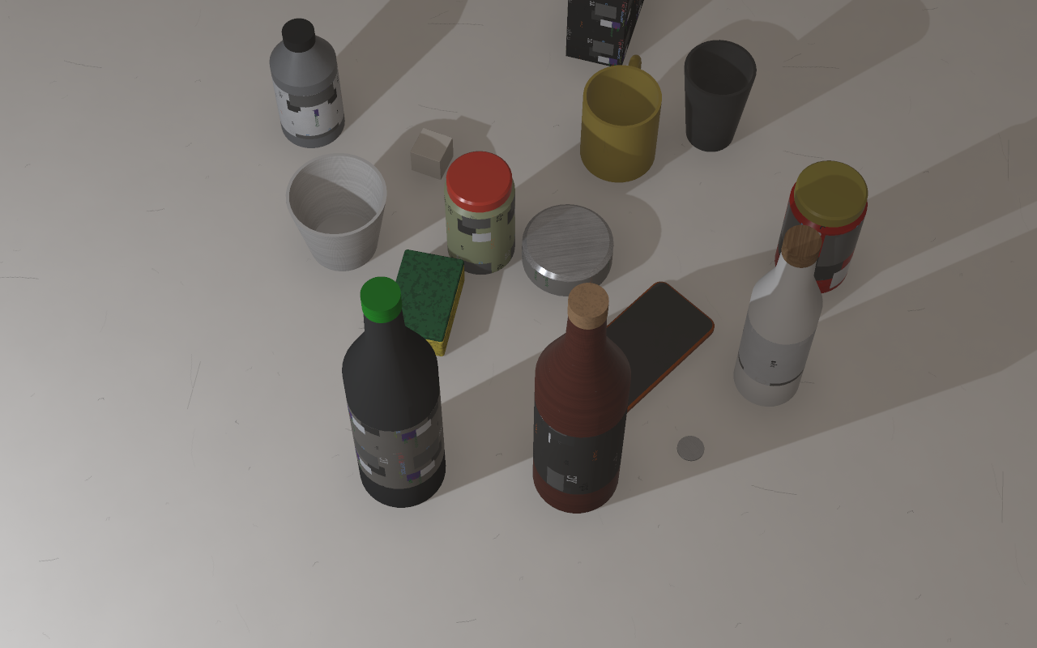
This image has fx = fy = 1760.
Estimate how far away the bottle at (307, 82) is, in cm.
165.2
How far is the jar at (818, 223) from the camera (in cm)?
153.1
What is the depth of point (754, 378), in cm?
154.6
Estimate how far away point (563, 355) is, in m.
1.34
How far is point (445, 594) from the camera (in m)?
1.49
